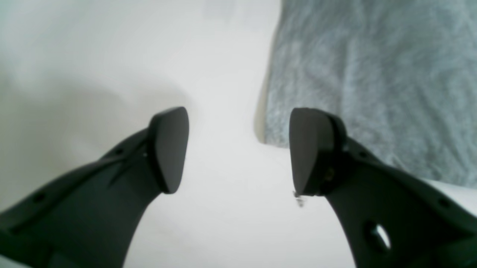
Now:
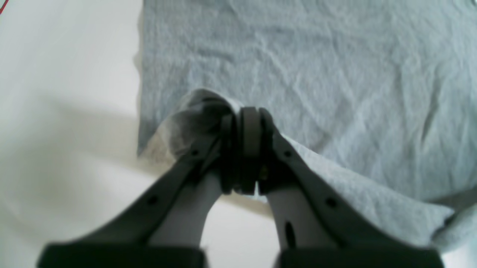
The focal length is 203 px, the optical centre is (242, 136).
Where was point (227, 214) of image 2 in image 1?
hidden
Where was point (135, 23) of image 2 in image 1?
out of view
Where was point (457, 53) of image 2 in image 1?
out of view
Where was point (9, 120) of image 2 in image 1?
[110, 11]
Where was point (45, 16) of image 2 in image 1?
out of view
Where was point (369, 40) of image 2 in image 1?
out of view
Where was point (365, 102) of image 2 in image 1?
out of view
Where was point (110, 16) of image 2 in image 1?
out of view
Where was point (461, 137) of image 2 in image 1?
out of view
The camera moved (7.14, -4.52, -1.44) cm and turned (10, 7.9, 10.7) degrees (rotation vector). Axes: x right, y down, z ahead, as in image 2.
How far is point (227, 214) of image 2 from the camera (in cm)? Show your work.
Same point in image 1: hidden, so can't triangulate
Depth by eye ≈ 20.1 cm
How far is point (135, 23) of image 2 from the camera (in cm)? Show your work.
Same point in image 1: out of view, so can't triangulate
Depth by eye ≈ 26.1 cm
